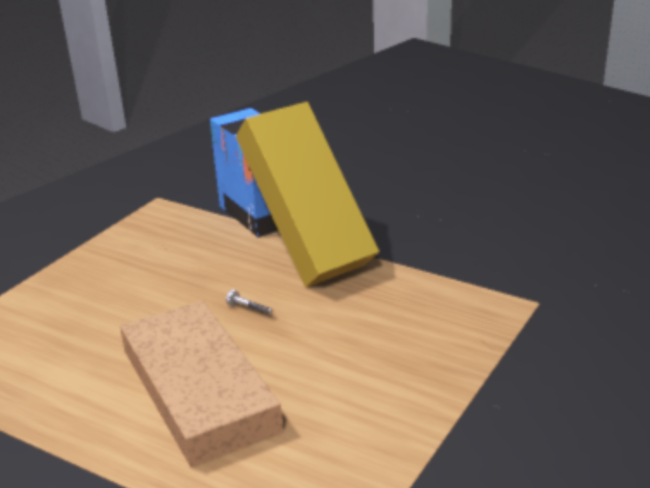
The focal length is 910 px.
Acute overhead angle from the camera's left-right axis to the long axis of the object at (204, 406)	63 degrees
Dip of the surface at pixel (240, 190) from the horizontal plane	90 degrees
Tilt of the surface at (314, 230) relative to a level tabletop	43 degrees
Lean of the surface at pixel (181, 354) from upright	90 degrees
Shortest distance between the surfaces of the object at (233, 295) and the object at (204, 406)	31 millimetres
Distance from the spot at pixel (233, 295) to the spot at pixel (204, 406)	167 millimetres
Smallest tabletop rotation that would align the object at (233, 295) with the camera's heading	55 degrees
